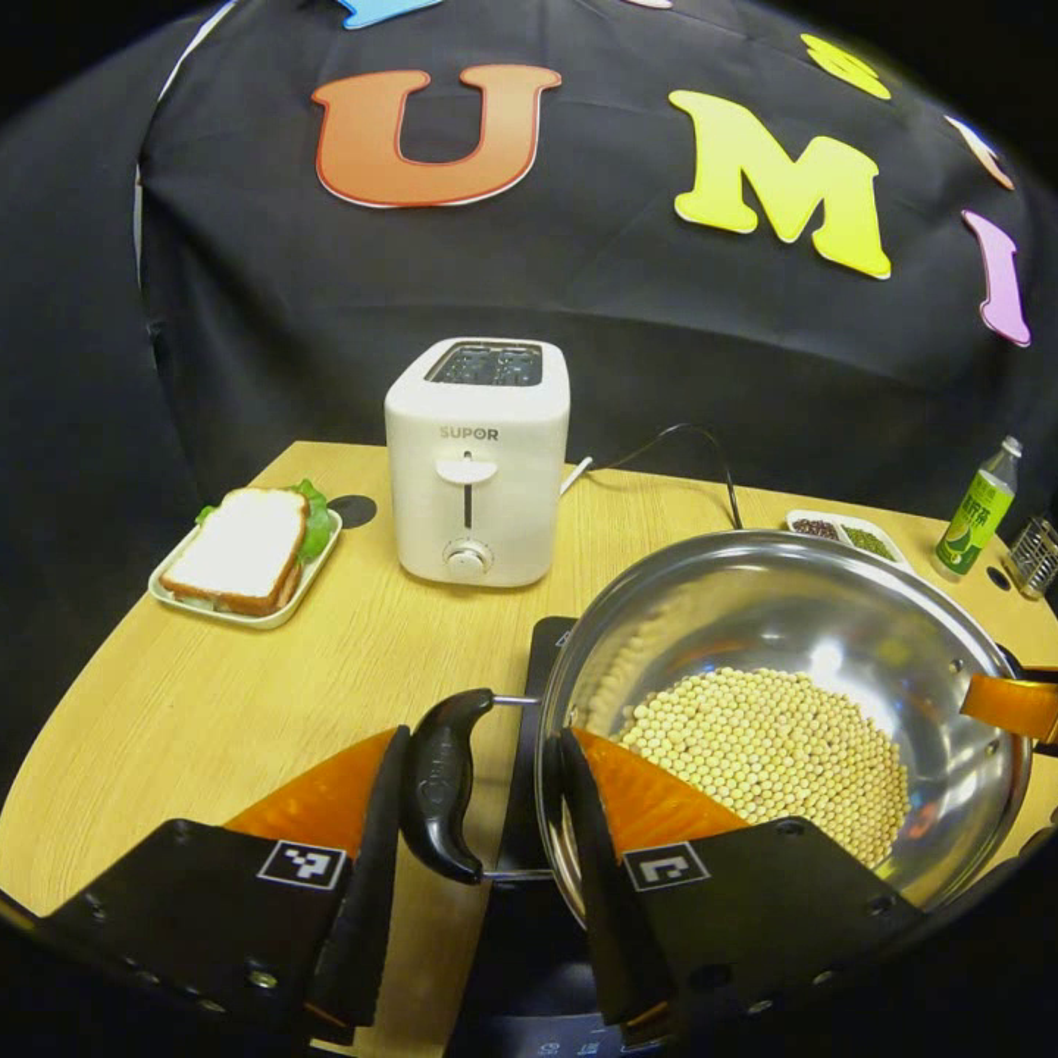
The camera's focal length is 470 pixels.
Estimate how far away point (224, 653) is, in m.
0.266
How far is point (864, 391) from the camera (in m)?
0.500
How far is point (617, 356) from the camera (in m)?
0.525
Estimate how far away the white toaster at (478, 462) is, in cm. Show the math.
True size: about 10.7 cm
Opposite edges: (390, 462), (563, 462)
Size in pixels = 563 - 390 = 173 px
Depth = focal length * true size / size in pixels = 470 * 10.7 / 173 = 29.1 cm
